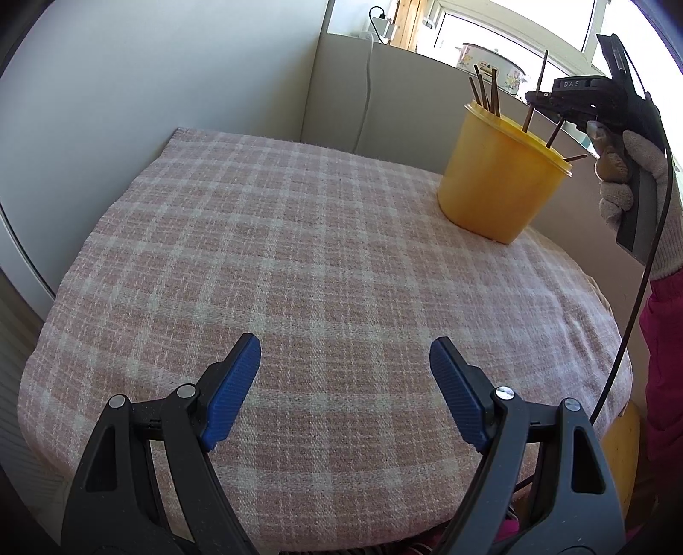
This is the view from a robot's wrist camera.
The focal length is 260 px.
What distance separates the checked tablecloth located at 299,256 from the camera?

Approx. 8 in.

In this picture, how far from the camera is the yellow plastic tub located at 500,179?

Approx. 9 in.

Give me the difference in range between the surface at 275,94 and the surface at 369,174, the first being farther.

Approx. 4 in.

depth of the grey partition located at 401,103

Approx. 17 in.

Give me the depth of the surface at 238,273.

Approx. 7 in.

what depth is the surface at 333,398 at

Approx. 5 in.

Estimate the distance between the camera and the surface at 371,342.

Approx. 7 in.

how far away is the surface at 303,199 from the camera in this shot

Approx. 10 in.

